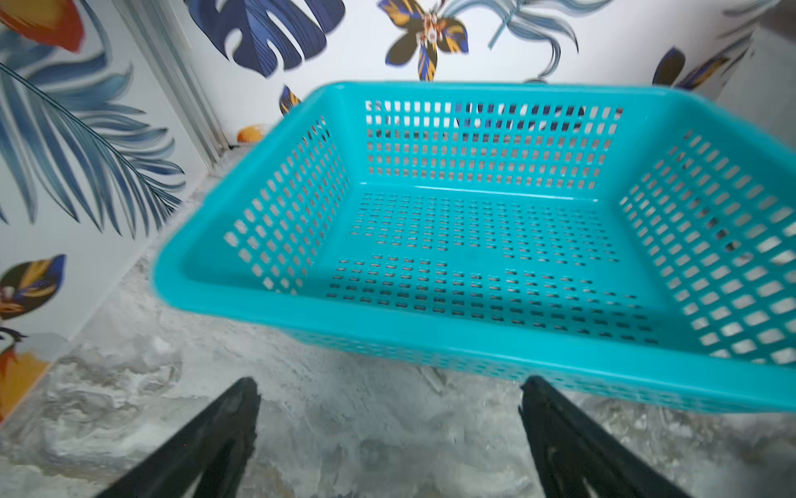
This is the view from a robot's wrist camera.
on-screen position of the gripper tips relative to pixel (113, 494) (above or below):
above
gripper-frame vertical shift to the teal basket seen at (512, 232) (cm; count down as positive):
3.2
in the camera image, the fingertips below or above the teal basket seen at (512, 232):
below
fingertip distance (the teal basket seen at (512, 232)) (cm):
21.9
